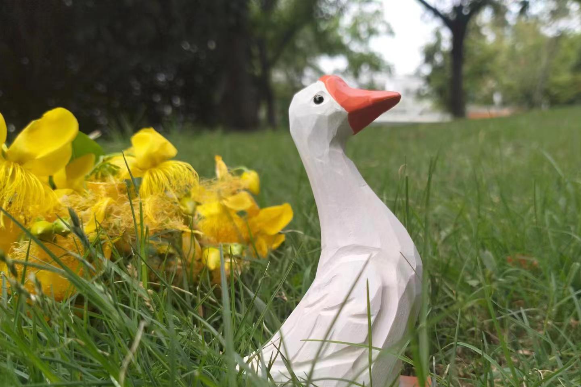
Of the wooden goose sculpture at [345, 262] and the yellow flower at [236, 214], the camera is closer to the wooden goose sculpture.
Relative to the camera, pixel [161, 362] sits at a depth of 19 cm.
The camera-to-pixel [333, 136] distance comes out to 21 cm.
